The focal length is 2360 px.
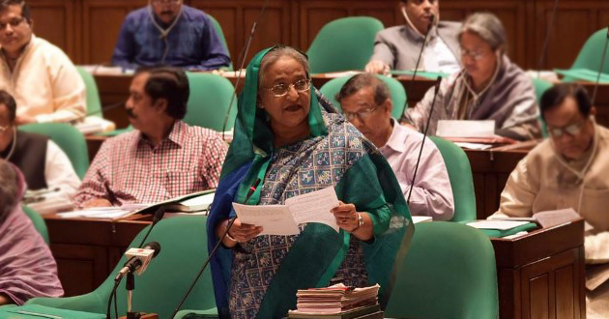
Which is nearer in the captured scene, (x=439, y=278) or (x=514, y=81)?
(x=439, y=278)

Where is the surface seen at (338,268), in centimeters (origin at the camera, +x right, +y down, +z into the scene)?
(9, 28, 606)

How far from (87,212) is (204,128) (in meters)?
0.97

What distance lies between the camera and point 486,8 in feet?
43.2

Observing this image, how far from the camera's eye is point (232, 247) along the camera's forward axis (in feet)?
20.3

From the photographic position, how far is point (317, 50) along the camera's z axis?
9077 millimetres

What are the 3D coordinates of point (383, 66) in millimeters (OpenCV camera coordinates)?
(332, -393, 9966)

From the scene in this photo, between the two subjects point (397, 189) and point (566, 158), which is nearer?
point (397, 189)

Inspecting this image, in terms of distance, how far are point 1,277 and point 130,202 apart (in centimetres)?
147

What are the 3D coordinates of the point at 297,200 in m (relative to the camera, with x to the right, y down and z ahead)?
(-0.02, 0.10, 5.66)

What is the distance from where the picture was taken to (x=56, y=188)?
10148 millimetres

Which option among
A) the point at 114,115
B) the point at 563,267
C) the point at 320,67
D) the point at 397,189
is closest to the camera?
the point at 397,189

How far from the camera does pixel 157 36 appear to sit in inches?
463

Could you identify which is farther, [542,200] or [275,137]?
[542,200]

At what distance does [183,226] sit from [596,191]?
5.72 ft

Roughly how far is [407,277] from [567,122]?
189 cm

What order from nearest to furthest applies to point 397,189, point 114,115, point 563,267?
point 397,189 → point 563,267 → point 114,115

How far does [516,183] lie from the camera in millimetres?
8295

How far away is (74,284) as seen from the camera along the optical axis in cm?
859

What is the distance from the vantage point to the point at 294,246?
6.13 m

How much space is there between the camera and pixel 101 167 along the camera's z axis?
9426mm

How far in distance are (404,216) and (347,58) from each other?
4.26m

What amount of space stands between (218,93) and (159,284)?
2.45 metres
